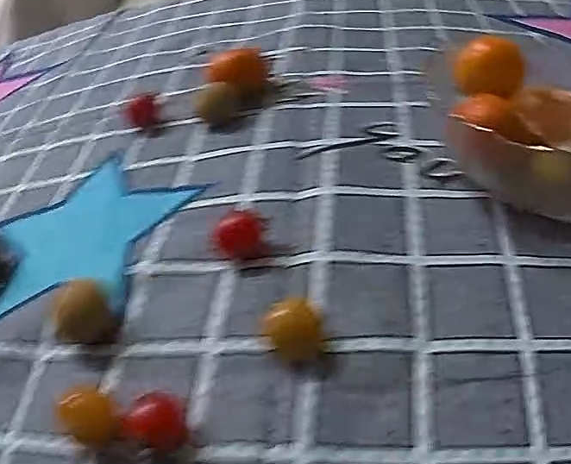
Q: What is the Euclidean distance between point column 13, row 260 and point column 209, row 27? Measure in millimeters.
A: I get 287 mm.
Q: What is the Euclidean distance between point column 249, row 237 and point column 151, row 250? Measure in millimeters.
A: I get 53 mm.
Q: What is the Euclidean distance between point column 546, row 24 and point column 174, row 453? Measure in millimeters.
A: I get 431 mm.
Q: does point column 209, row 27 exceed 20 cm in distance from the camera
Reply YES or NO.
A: YES
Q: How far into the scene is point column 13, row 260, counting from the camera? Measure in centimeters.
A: I'd say 26.1 cm.
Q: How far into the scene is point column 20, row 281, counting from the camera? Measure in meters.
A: 0.247 m.
